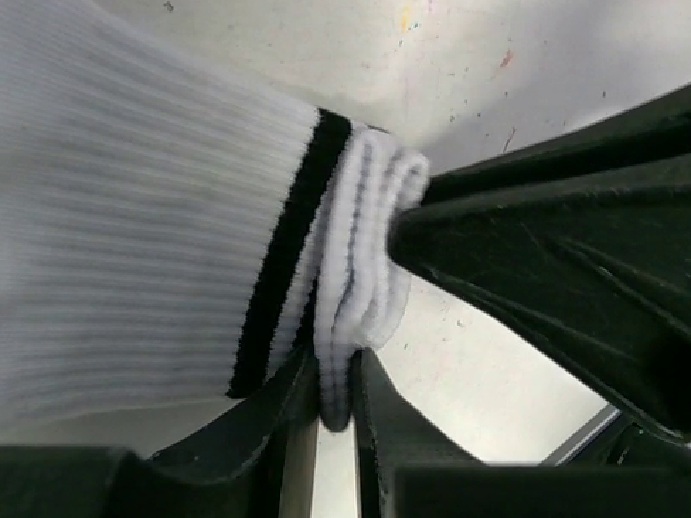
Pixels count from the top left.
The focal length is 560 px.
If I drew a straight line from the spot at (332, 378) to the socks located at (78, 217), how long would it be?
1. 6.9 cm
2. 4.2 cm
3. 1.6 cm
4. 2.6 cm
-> 1. 6.9 cm
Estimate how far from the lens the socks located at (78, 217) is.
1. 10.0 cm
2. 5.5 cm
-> 1. 10.0 cm
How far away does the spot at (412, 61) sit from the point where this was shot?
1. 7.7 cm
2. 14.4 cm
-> 2. 14.4 cm
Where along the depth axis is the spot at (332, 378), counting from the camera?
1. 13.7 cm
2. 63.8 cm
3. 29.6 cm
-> 1. 13.7 cm
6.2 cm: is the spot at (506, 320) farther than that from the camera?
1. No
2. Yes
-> 2. Yes
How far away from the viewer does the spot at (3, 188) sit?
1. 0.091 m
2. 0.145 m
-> 1. 0.091 m
